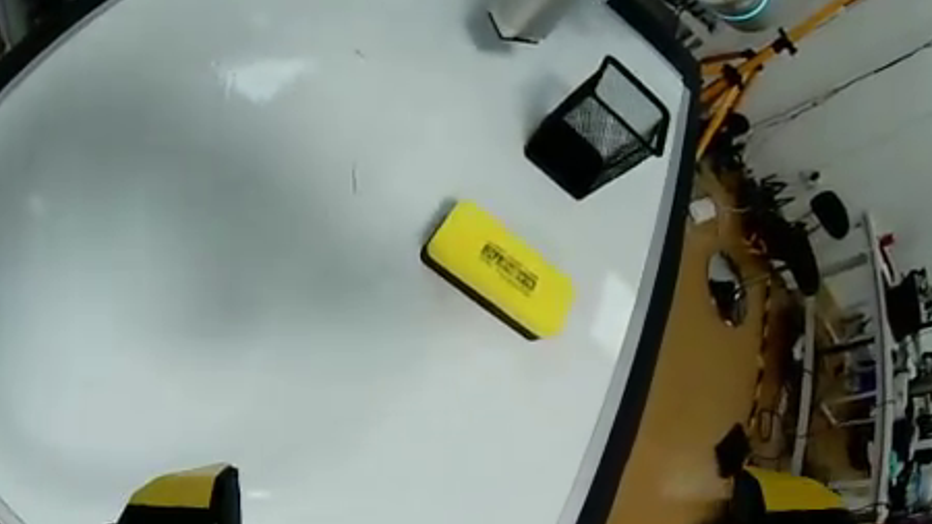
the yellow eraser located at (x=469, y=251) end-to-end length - 110 millimetres
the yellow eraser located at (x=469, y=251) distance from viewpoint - 288 millimetres
